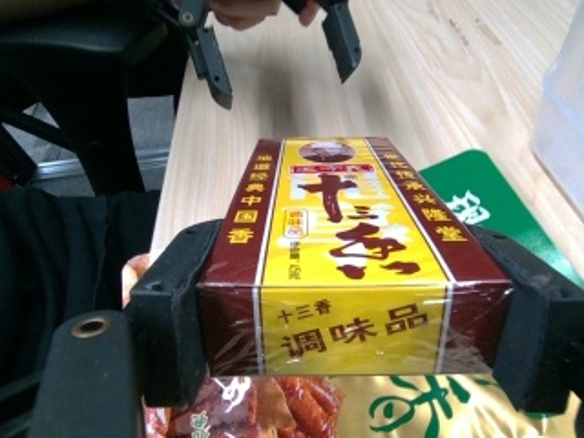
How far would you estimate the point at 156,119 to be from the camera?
1434 millimetres

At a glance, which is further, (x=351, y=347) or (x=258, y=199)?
(x=258, y=199)

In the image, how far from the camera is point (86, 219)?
1.159 feet

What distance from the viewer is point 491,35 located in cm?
35.8

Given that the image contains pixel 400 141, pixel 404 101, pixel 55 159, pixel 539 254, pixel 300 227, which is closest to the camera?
pixel 300 227

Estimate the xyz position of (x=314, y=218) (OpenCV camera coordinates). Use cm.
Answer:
(0.6, 0.0, 10.1)

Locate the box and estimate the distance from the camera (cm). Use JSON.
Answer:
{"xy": [344, 254], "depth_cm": 8.5}

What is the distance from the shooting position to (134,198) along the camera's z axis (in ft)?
1.26

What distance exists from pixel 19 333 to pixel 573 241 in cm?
33.2

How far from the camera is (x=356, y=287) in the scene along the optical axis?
7.5 centimetres

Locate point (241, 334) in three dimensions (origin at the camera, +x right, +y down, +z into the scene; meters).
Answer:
(-0.010, 0.023, 0.079)

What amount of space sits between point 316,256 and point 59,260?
281mm

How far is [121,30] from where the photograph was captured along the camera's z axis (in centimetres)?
35.8

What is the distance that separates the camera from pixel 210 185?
0.928 ft

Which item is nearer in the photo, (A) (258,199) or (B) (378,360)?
(B) (378,360)

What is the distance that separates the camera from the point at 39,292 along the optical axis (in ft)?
0.89

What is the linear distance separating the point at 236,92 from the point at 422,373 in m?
0.32

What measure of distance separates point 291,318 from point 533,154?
25.1cm
